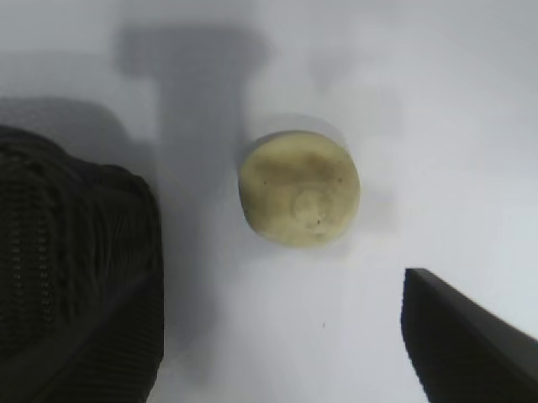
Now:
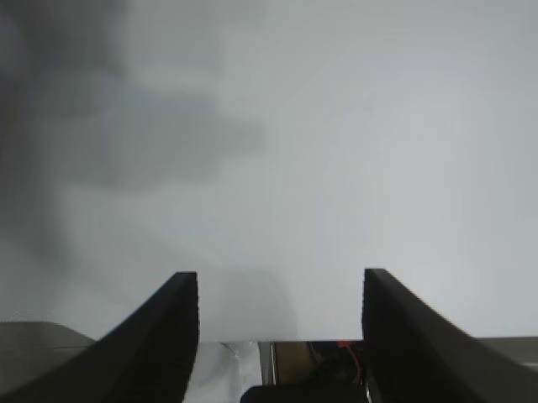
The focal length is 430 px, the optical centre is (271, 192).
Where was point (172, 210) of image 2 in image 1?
out of view
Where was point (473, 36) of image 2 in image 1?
out of view
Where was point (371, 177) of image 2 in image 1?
out of view
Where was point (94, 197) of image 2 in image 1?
out of view
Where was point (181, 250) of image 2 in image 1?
out of view
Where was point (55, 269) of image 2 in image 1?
out of view
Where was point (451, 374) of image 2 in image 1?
on the gripper
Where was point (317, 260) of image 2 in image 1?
out of view
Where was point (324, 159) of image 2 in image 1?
out of view
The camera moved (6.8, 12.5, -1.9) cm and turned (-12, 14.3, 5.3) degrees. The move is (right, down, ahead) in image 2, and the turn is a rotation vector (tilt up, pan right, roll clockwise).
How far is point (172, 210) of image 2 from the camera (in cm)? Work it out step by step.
Match in image 1: out of view, so can't triangulate
Estimated depth ≈ 35.0 cm
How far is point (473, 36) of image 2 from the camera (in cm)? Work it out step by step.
Match in image 1: out of view, so can't triangulate
Estimated depth ≈ 32.3 cm
